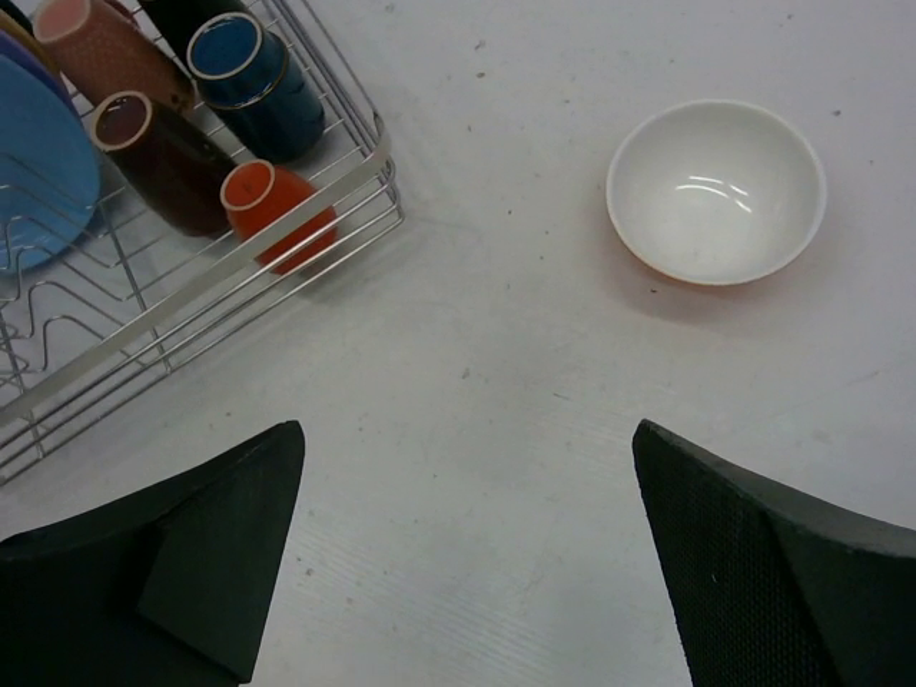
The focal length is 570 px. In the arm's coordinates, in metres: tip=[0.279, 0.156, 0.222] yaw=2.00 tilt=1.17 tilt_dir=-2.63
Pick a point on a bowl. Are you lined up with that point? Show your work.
Bowl: pixel (717, 186)
Going straight down, the gripper lands at: (532, 475)
Error right in the picture ≈ 0.123 m
Error up in the picture ≈ 0.172 m
Picture right, in the arm's axes = (cos(yaw), sin(yaw)) = (cos(2.00), sin(2.00)) = (-0.416, 0.909)
Picture up, in the arm's axes = (-sin(yaw), cos(yaw)) = (-0.909, -0.416)
Move = error right × picture right + error up × picture up = 0.123 × (-0.416, 0.909) + 0.172 × (-0.909, -0.416) = (-0.208, 0.040) m
Target = tip + move = (0.279, 0.156) + (-0.208, 0.040) = (0.071, 0.196) m
Length of the move = √((-0.208)² + 0.040²) = 0.212 m
Lined up (within 0.02 m)? 0.212 ≥ 0.02, so no
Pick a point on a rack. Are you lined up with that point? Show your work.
Rack: pixel (100, 322)
Going straight down, the gripper lands at: (532, 475)
Error right in the picture ≈ -0.328 m
Error up in the picture ≈ 0.118 m
Picture right, in the arm's axes = (cos(yaw), sin(yaw)) = (cos(2.00), sin(2.00)) = (-0.416, 0.909)
Picture up, in the arm's axes = (-sin(yaw), cos(yaw)) = (-0.909, -0.416)
Move = error right × picture right + error up × picture up = -0.328 × (-0.416, 0.909) + 0.118 × (-0.909, -0.416) = (0.029, -0.347) m
Target = tip + move = (0.279, 0.156) + (0.029, -0.347) = (0.308, -0.191) m
Length of the move = √(0.029² + (-0.347)²) = 0.348 m
Lined up (within 0.02 m)? 0.348 ≥ 0.02, so no
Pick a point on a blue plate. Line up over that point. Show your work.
Blue plate: pixel (49, 163)
Going straight down, the gripper lands at: (532, 475)
Error right in the picture ≈ -0.327 m
Error up in the picture ≈ 0.213 m
Picture right, in the arm's axes = (cos(yaw), sin(yaw)) = (cos(2.00), sin(2.00)) = (-0.416, 0.909)
Picture up, in the arm's axes = (-sin(yaw), cos(yaw)) = (-0.909, -0.416)
Move = error right × picture right + error up × picture up = -0.327 × (-0.416, 0.909) + 0.213 × (-0.909, -0.416) = (-0.058, -0.386) m
Target = tip + move = (0.279, 0.156) + (-0.058, -0.386) = (0.221, -0.230) m
Length of the move = √((-0.058)² + (-0.386)²) = 0.390 m
Lined up before the move (within 0.02 m)? 0.390 ≥ 0.02, so no
